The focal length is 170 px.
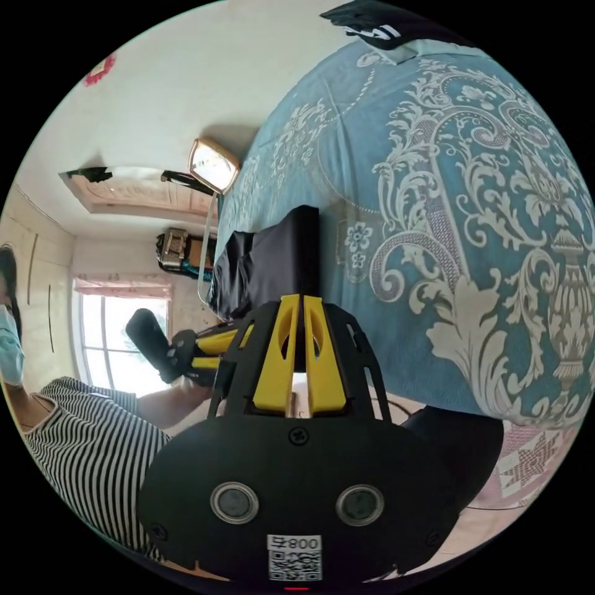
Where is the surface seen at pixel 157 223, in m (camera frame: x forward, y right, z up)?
(2.118, -2.364, 1.326)

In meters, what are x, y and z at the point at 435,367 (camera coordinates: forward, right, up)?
(0.142, 0.139, -0.065)

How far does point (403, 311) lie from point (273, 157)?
0.740 meters

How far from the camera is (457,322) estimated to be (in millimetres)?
129

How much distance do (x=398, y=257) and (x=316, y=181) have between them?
0.267 metres

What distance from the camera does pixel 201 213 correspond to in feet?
7.416

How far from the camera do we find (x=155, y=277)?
2.932 metres

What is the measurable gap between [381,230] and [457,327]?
0.150 metres

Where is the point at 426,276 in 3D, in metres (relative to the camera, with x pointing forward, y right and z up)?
(0.158, 0.134, 0.029)

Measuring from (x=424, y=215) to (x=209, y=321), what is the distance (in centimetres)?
427.1

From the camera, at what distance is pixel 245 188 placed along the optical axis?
82.6 cm

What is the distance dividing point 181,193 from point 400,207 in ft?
8.125

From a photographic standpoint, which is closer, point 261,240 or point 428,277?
point 428,277

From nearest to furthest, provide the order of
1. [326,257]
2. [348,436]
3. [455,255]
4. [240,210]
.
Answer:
1. [348,436]
2. [455,255]
3. [326,257]
4. [240,210]

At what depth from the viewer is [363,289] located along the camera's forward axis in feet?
0.747

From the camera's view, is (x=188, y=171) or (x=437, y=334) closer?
(x=437, y=334)

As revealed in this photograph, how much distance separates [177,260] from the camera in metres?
2.498

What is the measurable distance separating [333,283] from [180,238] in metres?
3.206

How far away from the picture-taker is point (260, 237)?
496 millimetres

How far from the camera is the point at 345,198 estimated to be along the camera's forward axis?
10.22 inches

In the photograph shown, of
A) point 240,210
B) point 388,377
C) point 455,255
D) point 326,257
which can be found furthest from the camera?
point 240,210

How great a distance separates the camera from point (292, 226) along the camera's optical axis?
0.294 meters

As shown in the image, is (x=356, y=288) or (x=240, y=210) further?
(x=240, y=210)
